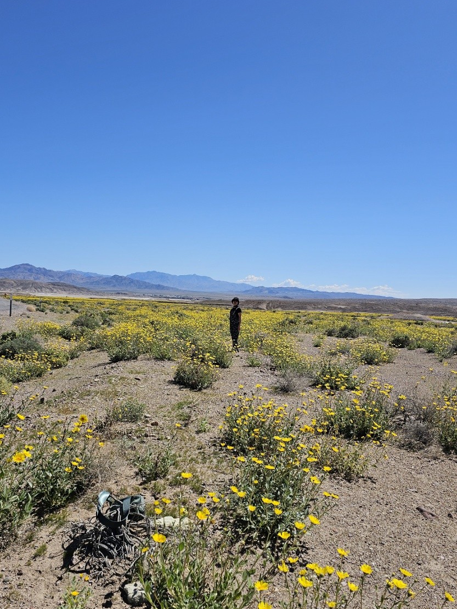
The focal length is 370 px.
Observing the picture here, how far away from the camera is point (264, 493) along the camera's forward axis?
421 centimetres

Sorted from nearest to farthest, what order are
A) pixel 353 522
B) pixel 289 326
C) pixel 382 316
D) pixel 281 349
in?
pixel 353 522
pixel 281 349
pixel 289 326
pixel 382 316

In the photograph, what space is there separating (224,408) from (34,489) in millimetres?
4491

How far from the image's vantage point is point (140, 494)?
417 cm

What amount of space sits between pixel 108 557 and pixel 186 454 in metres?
2.33

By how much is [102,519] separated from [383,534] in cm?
320

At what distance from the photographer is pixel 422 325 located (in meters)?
38.1

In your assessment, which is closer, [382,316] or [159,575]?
[159,575]

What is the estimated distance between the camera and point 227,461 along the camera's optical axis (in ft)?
17.9

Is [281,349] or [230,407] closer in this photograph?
[230,407]

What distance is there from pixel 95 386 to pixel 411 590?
7577 mm

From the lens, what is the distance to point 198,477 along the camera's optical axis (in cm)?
490

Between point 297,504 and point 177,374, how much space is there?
6.03 m

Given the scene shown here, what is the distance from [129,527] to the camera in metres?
3.68

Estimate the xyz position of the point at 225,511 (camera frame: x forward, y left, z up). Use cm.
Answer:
(423, 4, -249)

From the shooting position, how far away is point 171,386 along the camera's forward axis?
9451 millimetres

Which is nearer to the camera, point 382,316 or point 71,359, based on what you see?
point 71,359

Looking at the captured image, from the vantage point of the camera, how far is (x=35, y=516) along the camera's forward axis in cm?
388

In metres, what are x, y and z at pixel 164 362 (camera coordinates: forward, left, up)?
(12.19, 2.17, -1.98)

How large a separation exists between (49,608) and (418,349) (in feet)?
66.8

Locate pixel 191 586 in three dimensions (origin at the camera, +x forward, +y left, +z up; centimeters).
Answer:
(279, 30, -229)

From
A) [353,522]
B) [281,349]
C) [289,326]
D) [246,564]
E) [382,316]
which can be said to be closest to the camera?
[246,564]

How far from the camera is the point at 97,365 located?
38.5 ft
